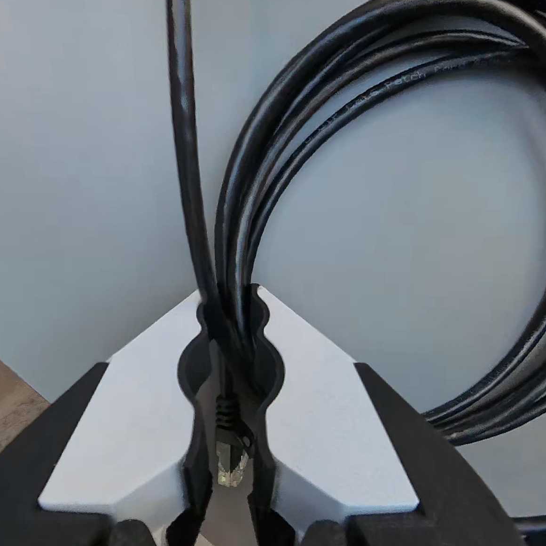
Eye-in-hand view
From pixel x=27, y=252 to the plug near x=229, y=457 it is 113mm.
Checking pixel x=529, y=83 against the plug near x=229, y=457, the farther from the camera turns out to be pixel x=529, y=83.
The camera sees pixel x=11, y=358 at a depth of 138mm.
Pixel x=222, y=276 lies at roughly 138mm from the camera.
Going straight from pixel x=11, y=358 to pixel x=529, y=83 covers 233mm.
